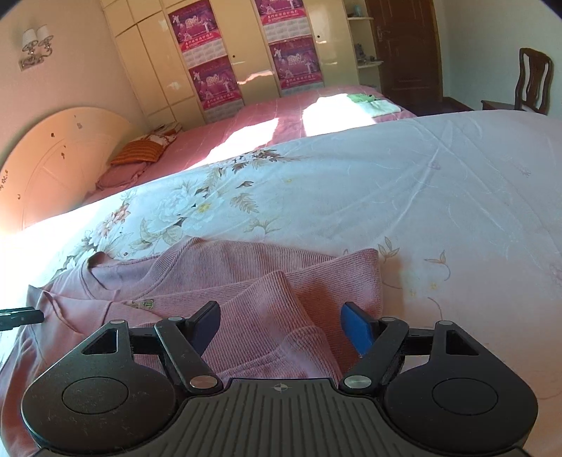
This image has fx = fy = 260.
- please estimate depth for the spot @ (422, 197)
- Maybe 230 mm.
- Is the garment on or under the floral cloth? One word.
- On
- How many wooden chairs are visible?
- One
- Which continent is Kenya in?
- Africa
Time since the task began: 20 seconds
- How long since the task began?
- 20 seconds
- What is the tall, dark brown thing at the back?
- A door
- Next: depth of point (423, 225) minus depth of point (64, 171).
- Depth difference is -970 mm.
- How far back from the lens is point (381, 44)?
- 2058 mm.
